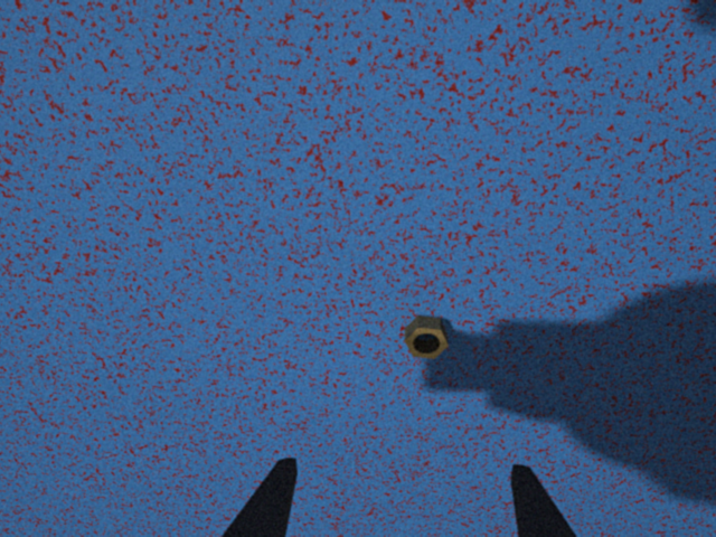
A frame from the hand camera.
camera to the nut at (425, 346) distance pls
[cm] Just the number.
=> 15.9
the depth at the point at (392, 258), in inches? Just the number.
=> 5.8
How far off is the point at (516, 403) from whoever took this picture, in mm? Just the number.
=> 172
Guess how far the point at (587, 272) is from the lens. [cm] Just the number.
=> 14.6
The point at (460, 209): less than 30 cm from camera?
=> yes
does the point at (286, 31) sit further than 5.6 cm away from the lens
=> yes
